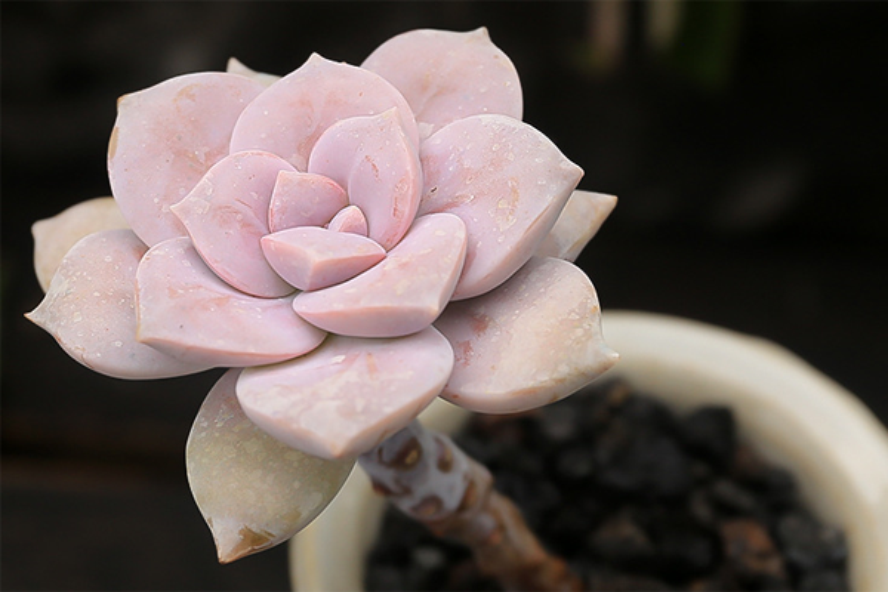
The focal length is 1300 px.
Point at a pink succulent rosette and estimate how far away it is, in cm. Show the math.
Position in the image: (330, 256)
Endpoints: (46, 296), (601, 221)
Span in pixels = sqrt((601 - 46)^2 + (296 - 221)^2) = 560 px
Physical span: about 8.0 cm
Depth = focal length * physical span / span in pixels = 1300 * 8.0 / 560 = 18.6 cm
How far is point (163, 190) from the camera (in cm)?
19.5
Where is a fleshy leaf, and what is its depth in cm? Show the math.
Position in the image: (347, 391)
Endpoints: (249, 416), (452, 364)
Span in pixels = sqrt((452 - 249)^2 + (416 - 364)^2) = 210 px
Physical span: about 2.7 cm
Depth = focal length * physical span / span in pixels = 1300 * 2.7 / 210 = 16.7 cm
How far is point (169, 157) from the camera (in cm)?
19.7
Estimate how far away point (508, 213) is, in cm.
18.2
